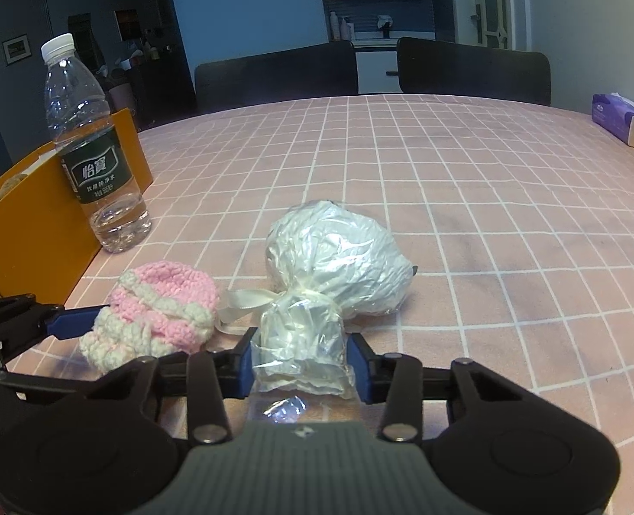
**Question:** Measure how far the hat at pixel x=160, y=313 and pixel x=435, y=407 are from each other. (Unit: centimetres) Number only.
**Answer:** 16.0

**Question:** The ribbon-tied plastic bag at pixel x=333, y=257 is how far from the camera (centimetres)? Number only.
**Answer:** 15.1

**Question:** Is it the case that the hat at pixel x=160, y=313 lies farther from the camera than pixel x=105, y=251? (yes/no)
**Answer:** no

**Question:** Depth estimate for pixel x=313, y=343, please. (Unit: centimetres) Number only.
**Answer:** 13.0

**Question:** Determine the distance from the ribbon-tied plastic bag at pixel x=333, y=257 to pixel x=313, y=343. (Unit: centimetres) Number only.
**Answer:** 4.2

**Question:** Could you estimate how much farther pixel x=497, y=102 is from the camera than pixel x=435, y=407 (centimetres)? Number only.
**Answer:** 43.3

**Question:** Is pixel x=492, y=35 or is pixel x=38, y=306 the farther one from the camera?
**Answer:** pixel x=492, y=35

